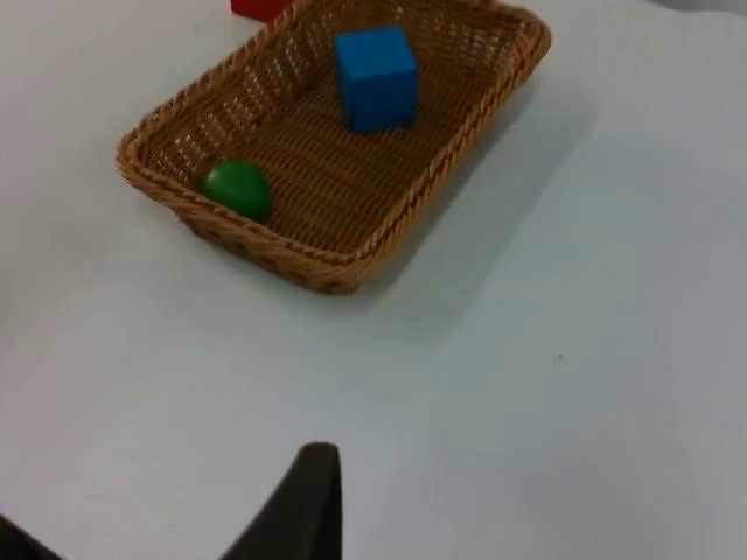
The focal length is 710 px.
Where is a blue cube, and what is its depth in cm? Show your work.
Position in the image: (376, 78)
Opposite edges: (371, 29), (383, 128)
Size in pixels = √((383 - 371)² + (128 - 29)²) = 100 px
Real size ≈ 7.0 cm
Depth = focal length · real size / size in pixels = 710 · 7.0 / 100 = 49.7 cm
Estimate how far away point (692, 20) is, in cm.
66.7
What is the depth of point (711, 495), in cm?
39.7
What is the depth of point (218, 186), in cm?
45.4
